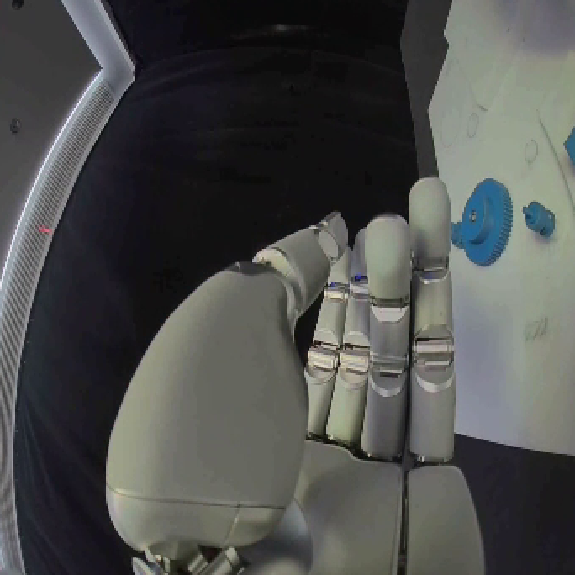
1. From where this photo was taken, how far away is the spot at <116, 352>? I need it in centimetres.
68.3 cm
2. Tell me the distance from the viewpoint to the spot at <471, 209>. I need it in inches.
6.3 in
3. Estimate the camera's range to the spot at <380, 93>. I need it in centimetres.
83.5 cm
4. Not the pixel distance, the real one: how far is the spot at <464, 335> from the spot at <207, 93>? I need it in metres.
1.271 m
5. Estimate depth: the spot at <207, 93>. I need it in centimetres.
96.6 cm
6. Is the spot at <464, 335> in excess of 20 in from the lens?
no
